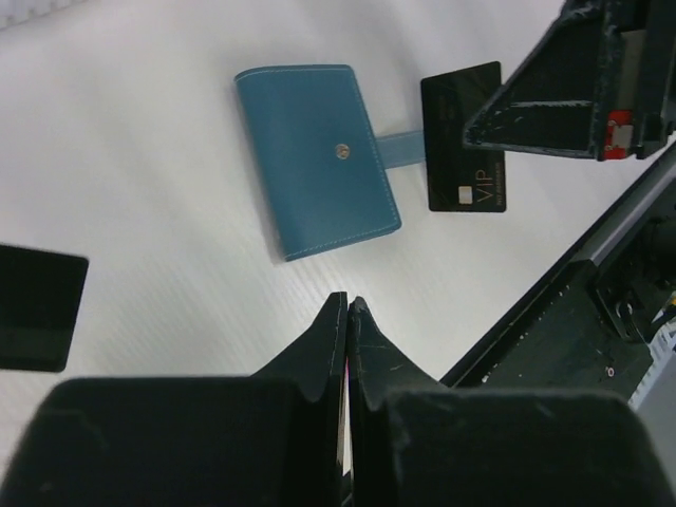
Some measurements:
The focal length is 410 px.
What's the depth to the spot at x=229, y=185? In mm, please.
approx. 226 millimetres
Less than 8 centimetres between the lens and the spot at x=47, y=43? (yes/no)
no
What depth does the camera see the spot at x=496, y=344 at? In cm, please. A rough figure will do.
approx. 30 centimetres
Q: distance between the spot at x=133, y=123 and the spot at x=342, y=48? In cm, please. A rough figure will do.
approx. 14 centimetres
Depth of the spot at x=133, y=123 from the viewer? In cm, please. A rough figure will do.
approx. 21 centimetres
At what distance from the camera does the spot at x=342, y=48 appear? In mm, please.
approx. 265 millimetres
